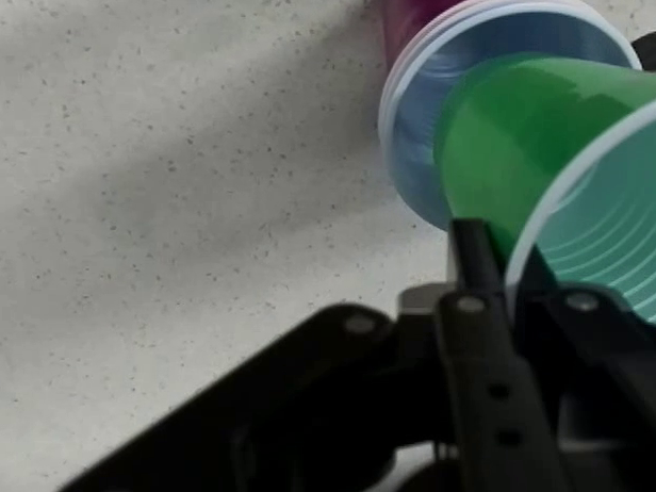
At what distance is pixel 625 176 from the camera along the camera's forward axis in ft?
0.78

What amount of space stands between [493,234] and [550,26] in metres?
0.12

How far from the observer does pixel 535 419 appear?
3.76 inches

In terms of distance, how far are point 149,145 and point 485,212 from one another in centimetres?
27.2

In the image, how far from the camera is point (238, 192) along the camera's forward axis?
0.43m

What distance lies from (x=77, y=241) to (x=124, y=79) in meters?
0.10

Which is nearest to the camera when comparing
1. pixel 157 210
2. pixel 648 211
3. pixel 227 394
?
pixel 227 394

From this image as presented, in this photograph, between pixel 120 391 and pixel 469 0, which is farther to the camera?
pixel 120 391

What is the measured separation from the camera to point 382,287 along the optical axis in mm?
474

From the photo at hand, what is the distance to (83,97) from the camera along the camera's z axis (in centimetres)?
39.0

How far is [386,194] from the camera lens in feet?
1.43

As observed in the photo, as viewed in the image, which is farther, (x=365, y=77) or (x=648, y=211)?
(x=365, y=77)

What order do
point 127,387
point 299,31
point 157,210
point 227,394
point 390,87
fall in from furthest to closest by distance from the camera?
point 127,387, point 157,210, point 299,31, point 390,87, point 227,394

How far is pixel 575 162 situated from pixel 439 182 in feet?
0.39

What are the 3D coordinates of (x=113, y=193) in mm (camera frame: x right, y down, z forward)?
(-116, -29, 423)

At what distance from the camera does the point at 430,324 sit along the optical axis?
0.13 meters

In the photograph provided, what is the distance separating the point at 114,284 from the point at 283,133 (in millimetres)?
139

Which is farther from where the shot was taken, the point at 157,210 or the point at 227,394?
the point at 157,210

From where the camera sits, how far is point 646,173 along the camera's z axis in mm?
232

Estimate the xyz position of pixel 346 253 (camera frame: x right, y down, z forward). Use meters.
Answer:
(0.011, 0.004, 0.458)

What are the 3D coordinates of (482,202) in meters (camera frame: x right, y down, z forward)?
(0.036, -0.010, 0.178)

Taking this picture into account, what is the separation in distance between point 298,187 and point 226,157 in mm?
44

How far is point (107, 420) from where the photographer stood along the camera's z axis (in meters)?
0.52
